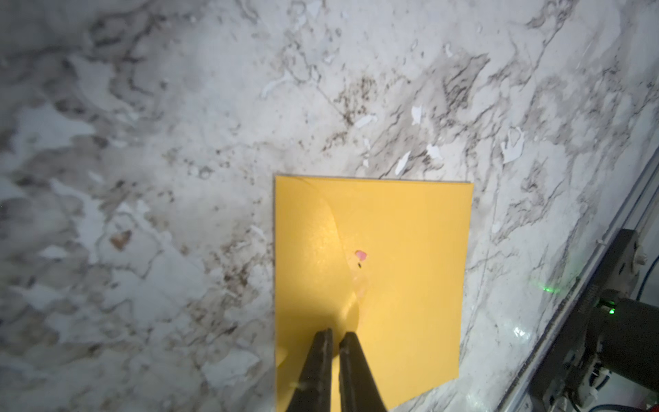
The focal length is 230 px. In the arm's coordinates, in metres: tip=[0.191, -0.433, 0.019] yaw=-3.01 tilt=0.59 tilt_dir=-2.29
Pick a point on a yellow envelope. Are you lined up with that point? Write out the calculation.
Yellow envelope: pixel (371, 239)
Spot straight below the gripper: (332, 341)
Offset right in the picture ≈ 0.015 m
Offset up in the picture ≈ 0.039 m
Picture right, in the arm's axes = (cos(yaw), sin(yaw)) = (cos(-3.01), sin(-3.01)) = (-0.991, -0.131)
Picture up, in the arm's axes = (-sin(yaw), cos(yaw)) = (0.131, -0.991)
Move = offset right × picture right + offset up × picture up = 0.015 × (-0.991, -0.131) + 0.039 × (0.131, -0.991) = (-0.010, -0.041) m
Goal = tip + move = (0.191, -0.433) + (-0.010, -0.041) = (0.181, -0.474) m
Distance to move = √((-0.010)² + (-0.041)²) = 0.042 m
Lined up (within 0.02 m)? 0.042 ≥ 0.02, so no
